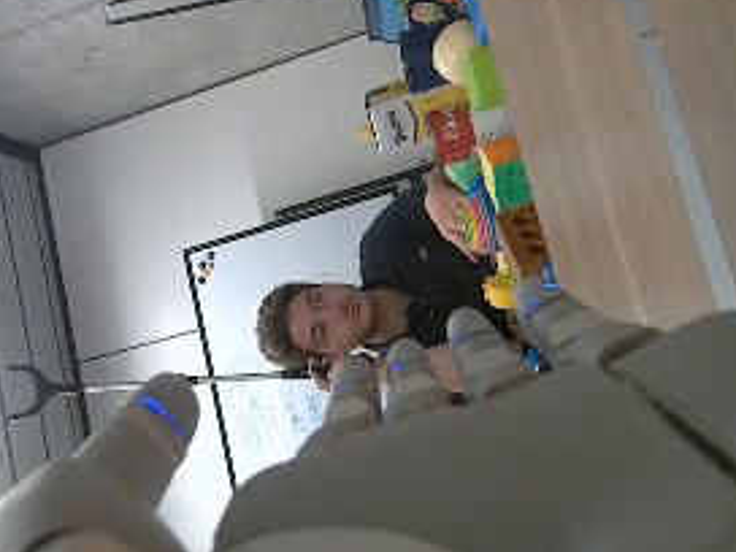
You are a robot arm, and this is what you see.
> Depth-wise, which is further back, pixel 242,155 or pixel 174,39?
pixel 242,155
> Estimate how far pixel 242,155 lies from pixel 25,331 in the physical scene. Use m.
about 1.03 metres
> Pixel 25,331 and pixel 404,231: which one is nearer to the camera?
pixel 404,231
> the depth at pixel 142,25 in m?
about 1.81 metres
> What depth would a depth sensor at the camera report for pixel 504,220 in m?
about 0.74 metres
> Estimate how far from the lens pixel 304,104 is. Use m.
about 2.34 metres
